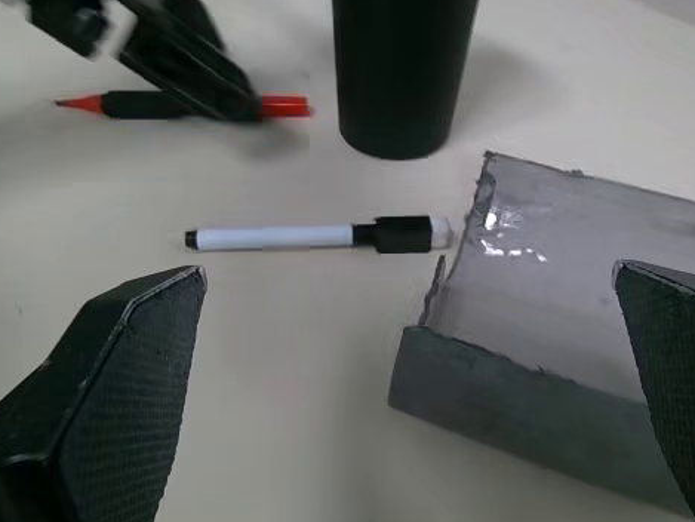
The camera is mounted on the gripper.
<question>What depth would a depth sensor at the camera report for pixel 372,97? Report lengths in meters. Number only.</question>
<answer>0.273</answer>
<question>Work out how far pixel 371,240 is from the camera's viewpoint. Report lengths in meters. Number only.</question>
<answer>0.248</answer>
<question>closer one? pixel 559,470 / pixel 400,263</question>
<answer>pixel 559,470</answer>
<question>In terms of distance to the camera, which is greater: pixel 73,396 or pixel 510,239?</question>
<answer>pixel 510,239</answer>
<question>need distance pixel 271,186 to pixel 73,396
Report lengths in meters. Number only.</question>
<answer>0.228</answer>
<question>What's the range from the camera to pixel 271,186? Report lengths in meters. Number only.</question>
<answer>0.282</answer>
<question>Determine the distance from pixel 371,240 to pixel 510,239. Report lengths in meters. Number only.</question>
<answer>0.059</answer>
